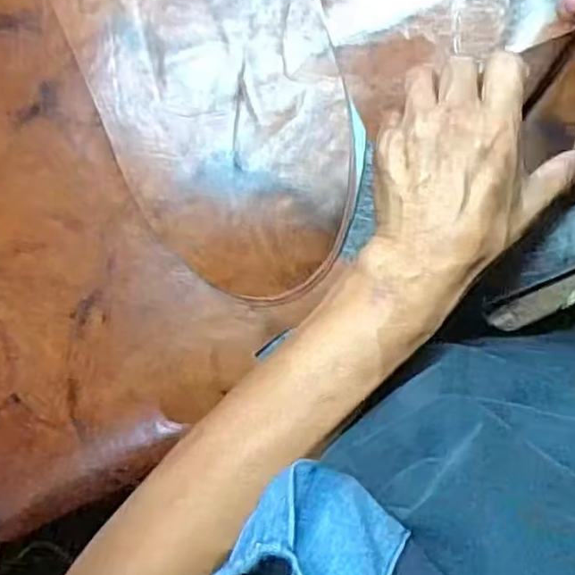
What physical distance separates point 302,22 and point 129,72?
0.377 ft

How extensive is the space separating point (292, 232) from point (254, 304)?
0.179 feet

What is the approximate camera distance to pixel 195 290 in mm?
457

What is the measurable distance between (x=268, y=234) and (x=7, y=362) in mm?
198

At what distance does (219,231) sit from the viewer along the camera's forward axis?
0.45 m

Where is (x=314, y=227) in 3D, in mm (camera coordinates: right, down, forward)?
(18, -39, 434)

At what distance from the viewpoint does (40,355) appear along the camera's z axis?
477 mm

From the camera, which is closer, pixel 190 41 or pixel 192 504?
pixel 192 504

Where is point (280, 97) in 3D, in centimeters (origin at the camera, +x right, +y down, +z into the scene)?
(-0.4, -12.1, 43.2)

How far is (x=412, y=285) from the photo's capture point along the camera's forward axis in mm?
336

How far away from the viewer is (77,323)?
474mm

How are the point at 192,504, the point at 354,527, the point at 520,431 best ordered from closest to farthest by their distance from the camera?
1. the point at 354,527
2. the point at 520,431
3. the point at 192,504

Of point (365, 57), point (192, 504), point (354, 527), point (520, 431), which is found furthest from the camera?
point (365, 57)

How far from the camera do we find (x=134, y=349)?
1.536 ft

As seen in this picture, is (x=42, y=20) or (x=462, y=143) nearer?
(x=462, y=143)

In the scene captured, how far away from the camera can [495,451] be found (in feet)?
0.93

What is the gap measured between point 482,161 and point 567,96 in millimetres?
100

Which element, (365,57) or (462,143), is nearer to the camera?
(462,143)

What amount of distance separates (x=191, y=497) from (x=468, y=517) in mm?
130

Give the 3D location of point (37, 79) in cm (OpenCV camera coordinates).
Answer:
(-16.2, -13.7, 45.5)

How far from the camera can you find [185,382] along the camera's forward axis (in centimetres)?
46.2

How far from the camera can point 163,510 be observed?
12.86 inches

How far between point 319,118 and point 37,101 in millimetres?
187
